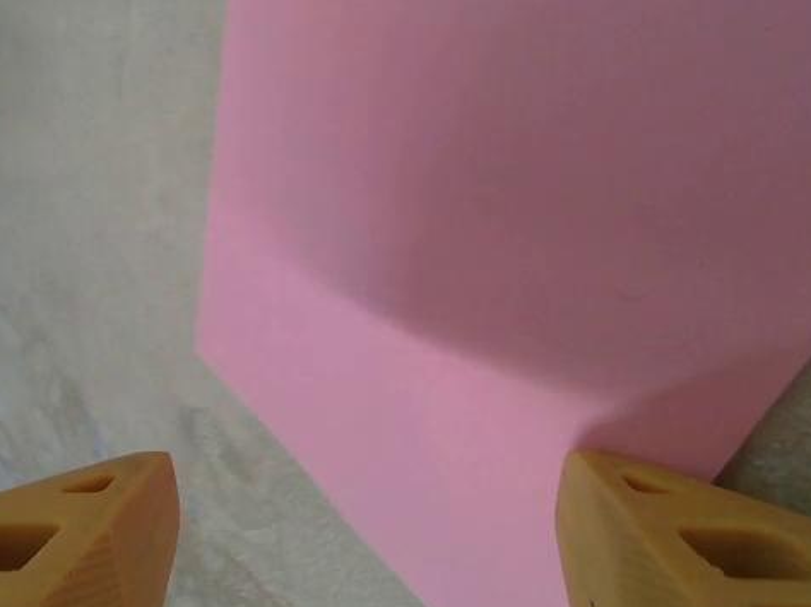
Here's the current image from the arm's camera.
The displacement from the fingertips to the pink paper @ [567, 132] in the end-effector frame is 2.5 centimetres right, 4.6 centimetres up and 1.4 centimetres forward.
